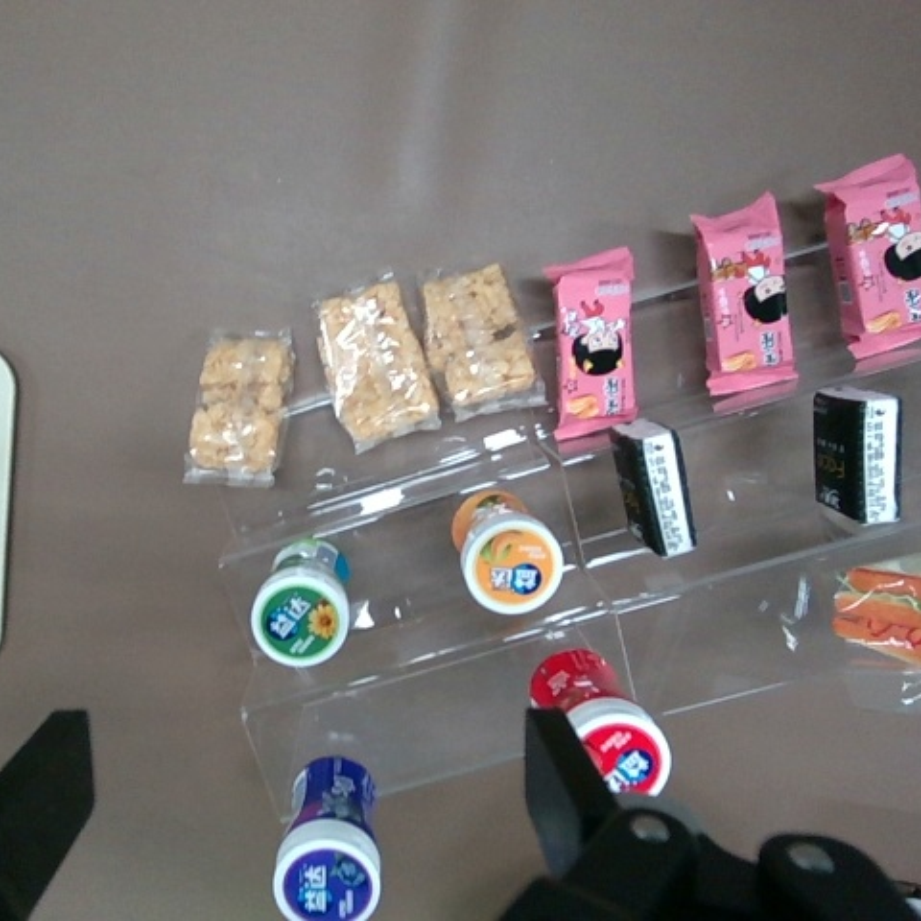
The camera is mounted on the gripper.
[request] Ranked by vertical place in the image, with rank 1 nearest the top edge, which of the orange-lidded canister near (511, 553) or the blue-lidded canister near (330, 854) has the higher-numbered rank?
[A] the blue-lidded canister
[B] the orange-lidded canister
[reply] [A] the blue-lidded canister
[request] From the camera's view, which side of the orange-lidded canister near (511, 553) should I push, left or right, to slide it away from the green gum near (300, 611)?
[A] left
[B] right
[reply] [A] left
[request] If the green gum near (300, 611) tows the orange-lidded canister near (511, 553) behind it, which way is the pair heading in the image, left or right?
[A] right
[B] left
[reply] [B] left
